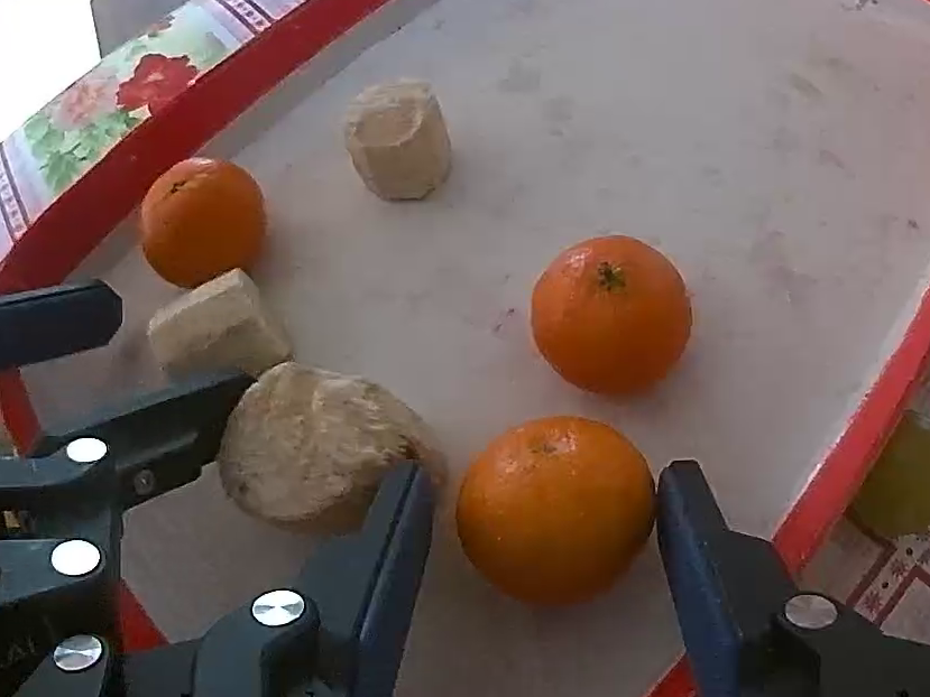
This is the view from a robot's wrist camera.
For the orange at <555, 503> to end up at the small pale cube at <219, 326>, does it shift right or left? Left.
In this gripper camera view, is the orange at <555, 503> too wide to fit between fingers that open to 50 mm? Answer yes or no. No.
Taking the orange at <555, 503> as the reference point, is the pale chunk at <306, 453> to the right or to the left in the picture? Left.
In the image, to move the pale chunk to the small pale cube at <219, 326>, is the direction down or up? Up.
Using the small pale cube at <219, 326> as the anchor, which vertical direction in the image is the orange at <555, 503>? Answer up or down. Down.
